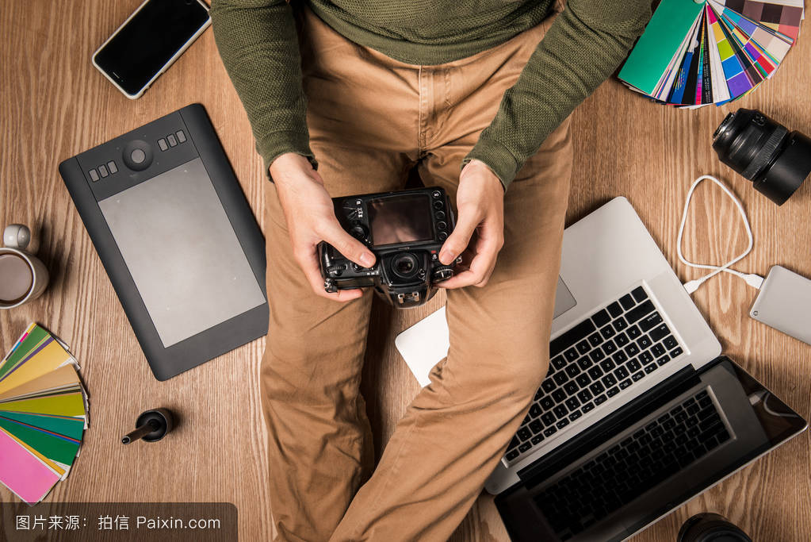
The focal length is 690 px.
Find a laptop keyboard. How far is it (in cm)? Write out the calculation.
Position in the image: (595, 366)
Opposite edges: (504, 455), (656, 311)
Size in pixels = √((656 − 504)² + (455 − 311)²) = 209 px
Physical size ≈ 28.1 cm
Depth = focal length × physical size / size in pixels = 690 × 28.1 / 209 = 92.8 cm
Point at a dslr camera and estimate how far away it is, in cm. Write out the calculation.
Position in the image: (392, 245)
Opposite edges: (323, 276), (453, 216)
Size in pixels = √((453 − 323)² + (276 − 216)²) = 143 px
Physical size ≈ 15.3 cm
Depth = focal length × physical size / size in pixels = 690 × 15.3 / 143 = 73.8 cm
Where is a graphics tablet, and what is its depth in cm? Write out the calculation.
Position in the image: (174, 238)
Opposite edges: (137, 128), (215, 355)
Size in pixels = √((215 − 137)² + (355 − 128)²) = 240 px
Physical size ≈ 33.8 cm
Depth = focal length × physical size / size in pixels = 690 × 33.8 / 240 = 97.2 cm
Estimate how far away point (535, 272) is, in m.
0.848
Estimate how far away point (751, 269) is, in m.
0.995
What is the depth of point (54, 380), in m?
0.976
